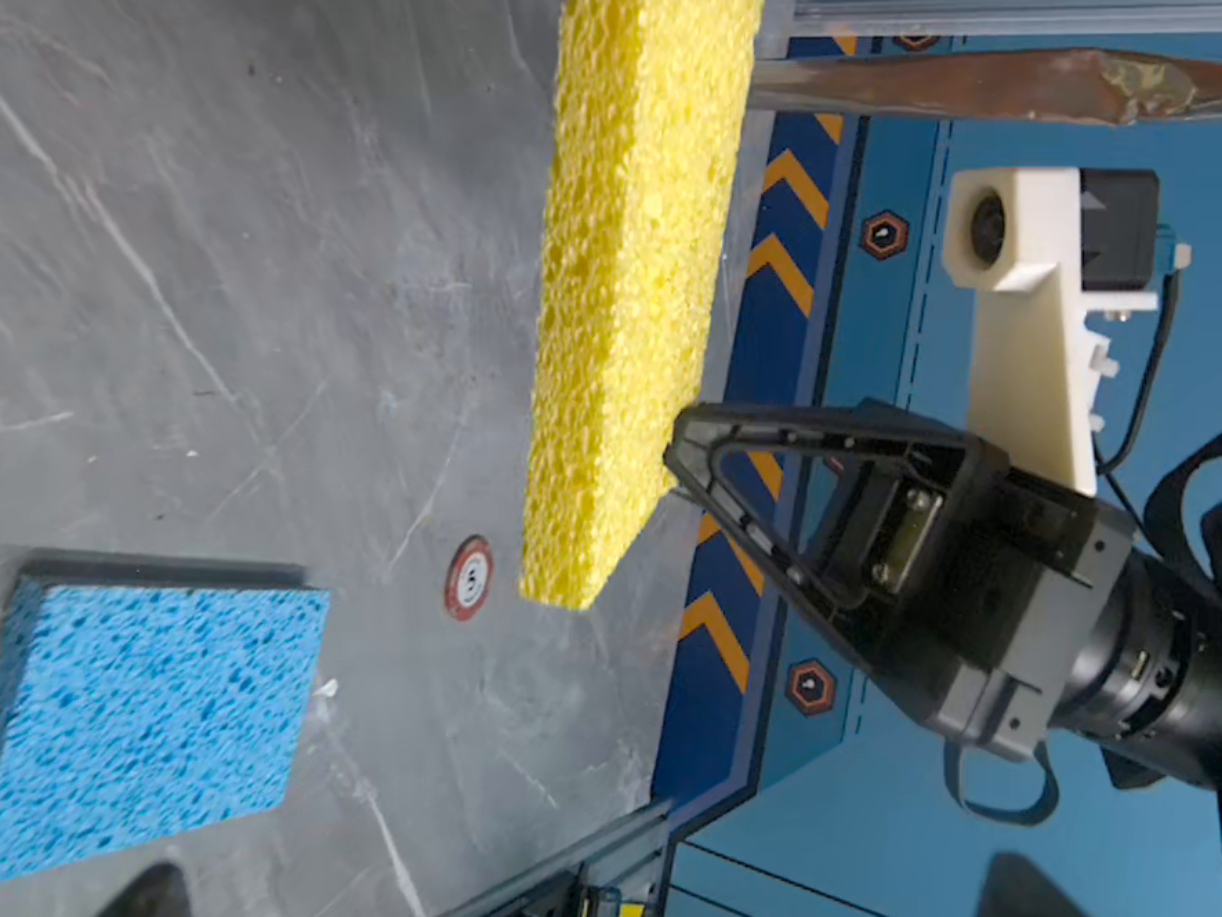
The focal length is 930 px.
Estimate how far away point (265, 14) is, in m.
0.31
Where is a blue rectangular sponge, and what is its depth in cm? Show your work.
Position in the image: (148, 689)
Opposite edges: (128, 847), (140, 586)
Span in pixels = sqrt((140 - 128)^2 + (847 - 586)^2) = 261 px
Actual span: about 7.7 cm
Depth = focal length * actual span / span in pixels = 930 * 7.7 / 261 = 27.4 cm
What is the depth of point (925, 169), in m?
0.87
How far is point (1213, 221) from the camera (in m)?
0.77
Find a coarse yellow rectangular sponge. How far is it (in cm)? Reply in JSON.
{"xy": [655, 33], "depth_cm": 17.1}
